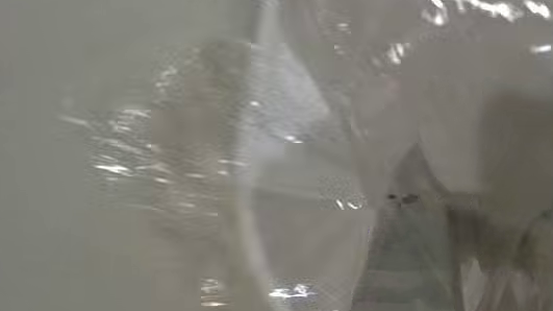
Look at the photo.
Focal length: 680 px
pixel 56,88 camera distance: 0.268 m
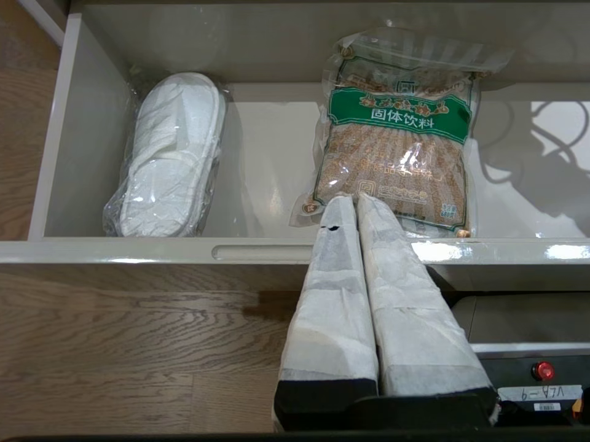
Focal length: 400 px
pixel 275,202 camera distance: 0.552 m
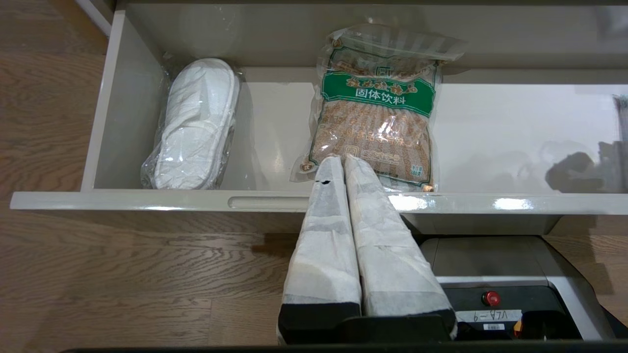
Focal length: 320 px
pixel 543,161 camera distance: 0.549 m
